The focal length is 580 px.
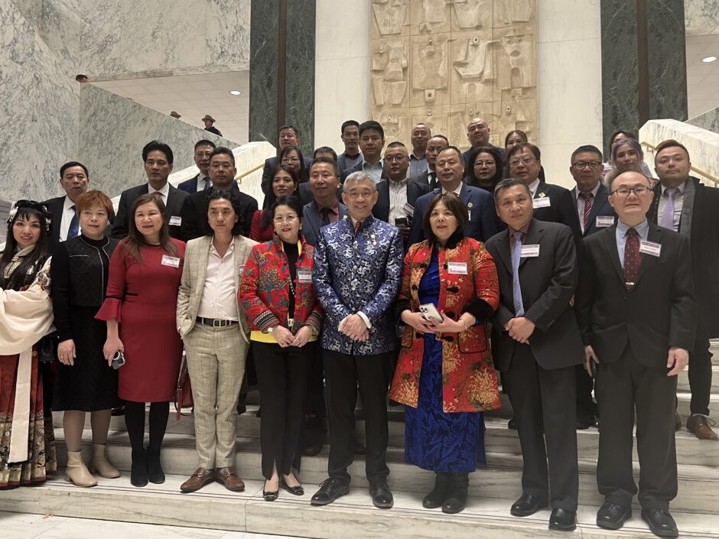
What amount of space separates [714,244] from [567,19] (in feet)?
18.6

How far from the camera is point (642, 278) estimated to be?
282 cm

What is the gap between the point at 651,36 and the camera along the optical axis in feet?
25.4

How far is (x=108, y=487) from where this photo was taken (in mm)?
3307

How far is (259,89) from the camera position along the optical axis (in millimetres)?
8681

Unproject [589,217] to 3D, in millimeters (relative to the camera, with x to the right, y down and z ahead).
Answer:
(1475, -334, 3776)

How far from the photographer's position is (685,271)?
2.81m

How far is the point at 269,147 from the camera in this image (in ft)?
25.9

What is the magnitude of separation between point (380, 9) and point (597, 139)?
139 inches

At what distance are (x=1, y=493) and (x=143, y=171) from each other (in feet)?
27.4

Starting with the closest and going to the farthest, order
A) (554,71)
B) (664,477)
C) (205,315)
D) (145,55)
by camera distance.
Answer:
(664,477) → (205,315) → (554,71) → (145,55)

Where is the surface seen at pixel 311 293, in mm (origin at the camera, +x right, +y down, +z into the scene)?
(-265, 131, 3223)

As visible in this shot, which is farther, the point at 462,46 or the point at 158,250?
the point at 462,46

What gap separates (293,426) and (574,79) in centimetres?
662

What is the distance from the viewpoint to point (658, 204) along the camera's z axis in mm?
3553

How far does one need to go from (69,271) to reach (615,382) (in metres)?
2.98

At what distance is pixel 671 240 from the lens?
2856mm

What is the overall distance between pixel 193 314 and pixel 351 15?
6.67 metres

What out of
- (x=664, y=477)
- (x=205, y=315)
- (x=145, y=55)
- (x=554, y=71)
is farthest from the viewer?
(x=145, y=55)

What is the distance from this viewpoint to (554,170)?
782 cm

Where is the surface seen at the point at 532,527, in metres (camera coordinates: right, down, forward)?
(0.81, 1.21, 2.76)

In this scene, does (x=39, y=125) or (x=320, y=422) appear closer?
(x=320, y=422)

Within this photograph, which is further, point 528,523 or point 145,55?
point 145,55
